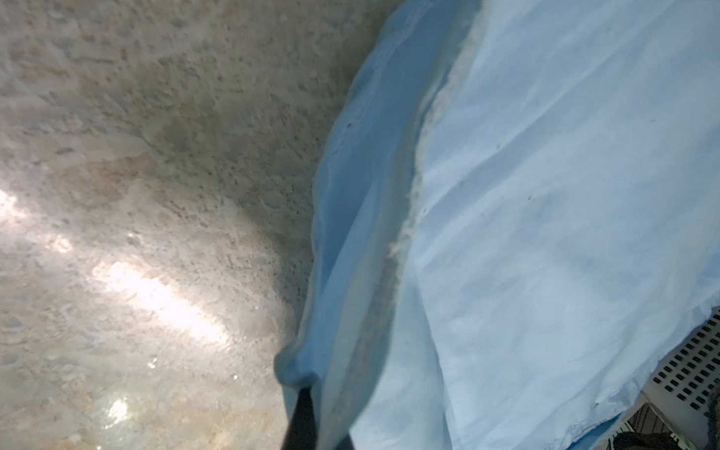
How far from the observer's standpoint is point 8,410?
0.296 ft

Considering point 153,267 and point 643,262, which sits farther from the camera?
point 643,262

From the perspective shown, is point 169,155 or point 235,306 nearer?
point 169,155

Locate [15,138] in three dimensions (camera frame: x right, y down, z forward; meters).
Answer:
(-0.079, -0.019, 0.064)

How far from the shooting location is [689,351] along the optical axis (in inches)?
21.03

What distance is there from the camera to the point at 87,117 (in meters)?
0.070

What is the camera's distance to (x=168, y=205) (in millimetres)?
90

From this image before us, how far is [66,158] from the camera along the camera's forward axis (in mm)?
71

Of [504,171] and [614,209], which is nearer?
[504,171]

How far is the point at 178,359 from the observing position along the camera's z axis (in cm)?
11.6

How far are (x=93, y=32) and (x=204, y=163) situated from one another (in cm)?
3.8

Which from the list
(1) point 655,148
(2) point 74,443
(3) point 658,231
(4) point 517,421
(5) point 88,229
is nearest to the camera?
(5) point 88,229

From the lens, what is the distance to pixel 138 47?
0.230ft

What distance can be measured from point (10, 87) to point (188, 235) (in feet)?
0.173

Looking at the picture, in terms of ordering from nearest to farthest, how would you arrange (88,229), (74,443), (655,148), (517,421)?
(88,229), (74,443), (655,148), (517,421)

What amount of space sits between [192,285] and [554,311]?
23.8 centimetres

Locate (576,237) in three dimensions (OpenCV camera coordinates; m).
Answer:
(0.124, 0.006, 0.215)

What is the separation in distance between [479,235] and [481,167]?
36 millimetres

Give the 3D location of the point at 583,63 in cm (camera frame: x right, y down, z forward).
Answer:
(8.6, -6.0, 14.4)

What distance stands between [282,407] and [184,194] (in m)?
0.117

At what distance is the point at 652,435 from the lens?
571 mm

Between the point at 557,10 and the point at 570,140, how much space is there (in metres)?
0.061

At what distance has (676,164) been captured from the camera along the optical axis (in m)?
0.232
